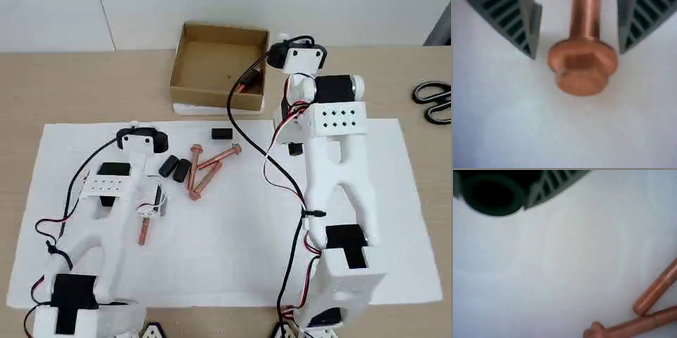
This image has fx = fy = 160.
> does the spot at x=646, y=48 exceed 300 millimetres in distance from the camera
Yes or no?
No.
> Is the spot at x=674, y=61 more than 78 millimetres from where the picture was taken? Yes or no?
Yes.
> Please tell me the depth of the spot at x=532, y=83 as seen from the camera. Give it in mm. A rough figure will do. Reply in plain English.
Around 125 millimetres.
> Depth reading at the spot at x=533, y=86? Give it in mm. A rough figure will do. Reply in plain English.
Somewhere near 127 millimetres.
